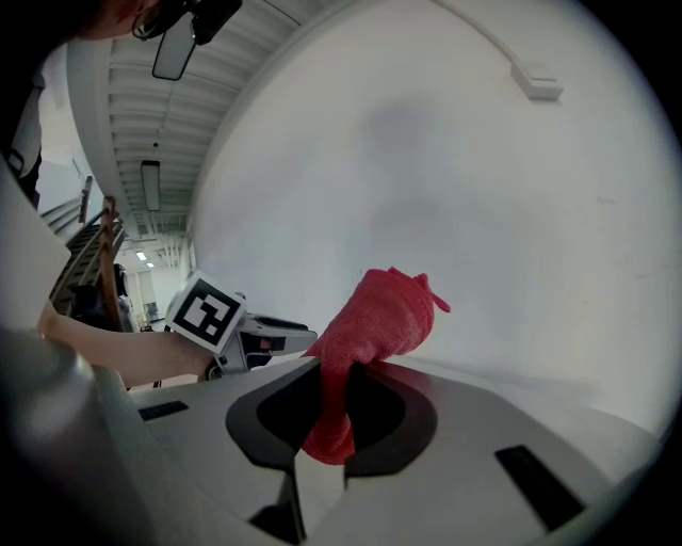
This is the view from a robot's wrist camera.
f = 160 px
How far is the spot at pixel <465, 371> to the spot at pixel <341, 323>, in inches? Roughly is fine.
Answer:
roughly 14 inches
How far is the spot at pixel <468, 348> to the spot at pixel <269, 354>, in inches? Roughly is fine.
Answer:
roughly 15 inches
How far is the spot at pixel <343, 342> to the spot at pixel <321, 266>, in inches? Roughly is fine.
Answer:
roughly 15 inches
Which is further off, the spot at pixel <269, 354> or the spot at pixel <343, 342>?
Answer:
the spot at pixel <269, 354>
